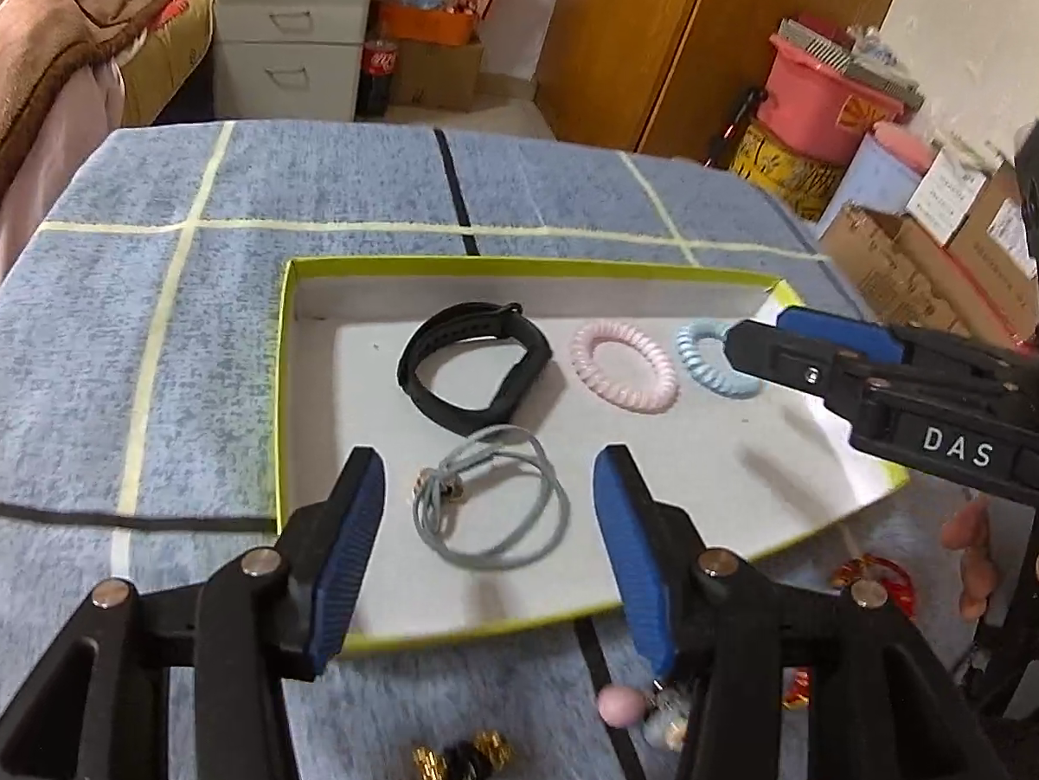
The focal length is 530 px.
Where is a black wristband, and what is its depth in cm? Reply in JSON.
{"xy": [477, 318], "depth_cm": 23.2}
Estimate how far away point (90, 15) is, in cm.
72.5
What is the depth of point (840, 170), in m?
0.968
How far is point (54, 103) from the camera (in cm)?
44.6
